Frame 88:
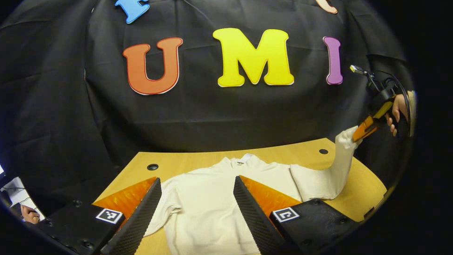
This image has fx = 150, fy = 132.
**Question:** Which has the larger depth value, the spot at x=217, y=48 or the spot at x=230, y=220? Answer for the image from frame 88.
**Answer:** the spot at x=217, y=48

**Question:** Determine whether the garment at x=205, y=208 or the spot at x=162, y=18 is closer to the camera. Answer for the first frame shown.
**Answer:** the garment at x=205, y=208

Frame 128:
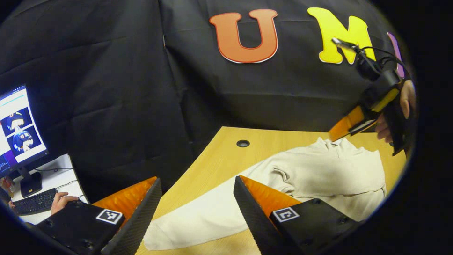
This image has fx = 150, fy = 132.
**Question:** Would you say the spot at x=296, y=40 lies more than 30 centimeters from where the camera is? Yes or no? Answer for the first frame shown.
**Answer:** yes

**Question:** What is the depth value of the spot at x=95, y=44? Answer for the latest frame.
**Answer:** 39.3 centimeters

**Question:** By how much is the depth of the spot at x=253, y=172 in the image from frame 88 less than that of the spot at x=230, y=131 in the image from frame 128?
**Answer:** 18.2 centimeters

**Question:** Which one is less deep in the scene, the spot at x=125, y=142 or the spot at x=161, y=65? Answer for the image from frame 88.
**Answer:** the spot at x=161, y=65

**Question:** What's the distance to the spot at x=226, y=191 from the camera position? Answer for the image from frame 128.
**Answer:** 35.1 centimeters

